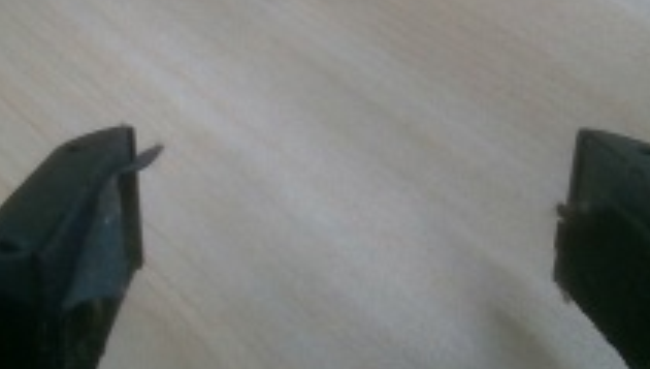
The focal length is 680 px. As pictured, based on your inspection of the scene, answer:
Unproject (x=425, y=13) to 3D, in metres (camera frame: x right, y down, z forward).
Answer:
(0.024, -0.040, 0.157)

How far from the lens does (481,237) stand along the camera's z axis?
0.444 ft

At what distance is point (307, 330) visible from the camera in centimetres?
12.8

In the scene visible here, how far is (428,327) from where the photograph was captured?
0.420 feet

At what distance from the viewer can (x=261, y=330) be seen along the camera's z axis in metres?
0.13

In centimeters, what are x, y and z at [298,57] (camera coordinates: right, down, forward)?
(-0.6, -2.9, 15.2)

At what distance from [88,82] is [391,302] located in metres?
0.08

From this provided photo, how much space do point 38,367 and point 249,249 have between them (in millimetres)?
69

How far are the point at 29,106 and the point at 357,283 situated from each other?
8.2cm

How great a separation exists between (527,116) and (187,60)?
3.01 inches

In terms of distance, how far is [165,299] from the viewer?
0.425ft

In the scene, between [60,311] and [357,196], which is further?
[357,196]

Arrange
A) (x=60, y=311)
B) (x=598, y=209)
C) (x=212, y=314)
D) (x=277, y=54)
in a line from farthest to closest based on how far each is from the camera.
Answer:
(x=277, y=54) > (x=212, y=314) > (x=598, y=209) > (x=60, y=311)

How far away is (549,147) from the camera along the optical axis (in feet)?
0.47

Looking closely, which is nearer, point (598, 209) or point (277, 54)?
point (598, 209)

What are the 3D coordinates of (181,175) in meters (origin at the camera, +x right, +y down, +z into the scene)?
(-0.030, -0.002, 0.140)

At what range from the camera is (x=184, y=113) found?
0.479 ft

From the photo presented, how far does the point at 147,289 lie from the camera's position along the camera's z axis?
130mm

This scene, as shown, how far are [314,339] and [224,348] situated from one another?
17 millimetres

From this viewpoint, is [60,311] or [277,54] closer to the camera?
[60,311]

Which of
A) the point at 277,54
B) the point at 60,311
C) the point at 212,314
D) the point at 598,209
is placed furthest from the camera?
the point at 277,54

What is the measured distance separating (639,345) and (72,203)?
0.07 metres

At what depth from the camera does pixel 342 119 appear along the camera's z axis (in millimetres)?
146
